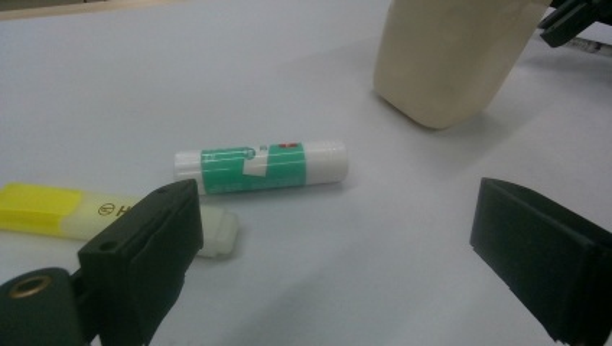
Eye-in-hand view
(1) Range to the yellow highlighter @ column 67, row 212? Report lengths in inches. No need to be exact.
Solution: 6 inches
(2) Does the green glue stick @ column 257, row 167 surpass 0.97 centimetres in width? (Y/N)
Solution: Y
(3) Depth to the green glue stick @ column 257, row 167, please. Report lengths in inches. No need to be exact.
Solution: 7 inches
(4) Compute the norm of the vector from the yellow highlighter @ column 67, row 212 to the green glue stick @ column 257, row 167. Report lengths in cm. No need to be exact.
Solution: 10 centimetres
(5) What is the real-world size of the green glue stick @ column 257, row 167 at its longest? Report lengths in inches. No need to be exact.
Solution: 4 inches
